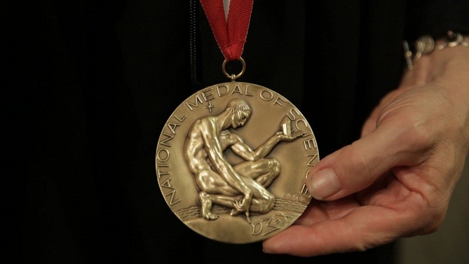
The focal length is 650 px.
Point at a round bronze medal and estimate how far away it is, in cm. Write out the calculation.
Location: (236, 162)
Edges: (224, 83), (247, 242)
Apparent size = sqrt((247 - 224)^2 + (242 - 83)^2) = 161 px
True size ≈ 7.6 cm
Distance = focal length * true size / apparent size = 650 * 7.6 / 161 = 30.7 cm
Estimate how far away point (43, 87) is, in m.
0.285
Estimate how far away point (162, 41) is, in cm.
29.5
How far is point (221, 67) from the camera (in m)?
0.307
